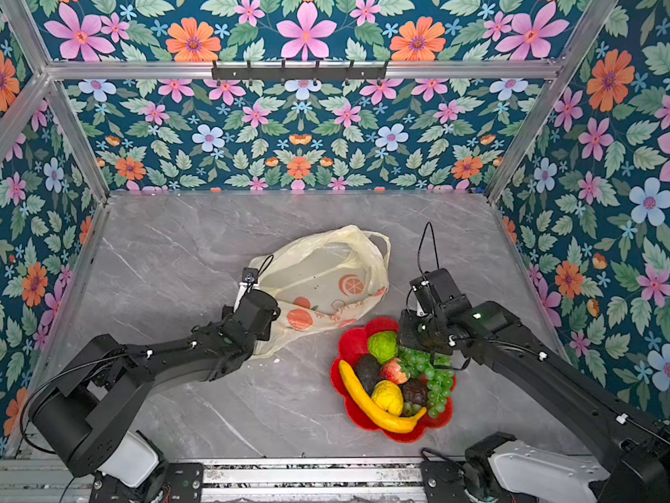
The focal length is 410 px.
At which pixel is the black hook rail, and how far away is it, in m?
(378, 75), 0.943 m
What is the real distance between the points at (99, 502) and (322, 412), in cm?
44.2
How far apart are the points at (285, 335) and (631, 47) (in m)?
0.90
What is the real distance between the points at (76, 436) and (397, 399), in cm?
59.3
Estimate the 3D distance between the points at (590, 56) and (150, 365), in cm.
107.1
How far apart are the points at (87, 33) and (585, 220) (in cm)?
117.4
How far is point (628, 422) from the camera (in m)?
0.43
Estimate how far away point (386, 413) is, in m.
0.79
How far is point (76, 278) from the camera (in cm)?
110.0
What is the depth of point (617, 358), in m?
0.84
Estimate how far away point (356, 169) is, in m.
1.20
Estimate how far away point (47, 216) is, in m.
1.02
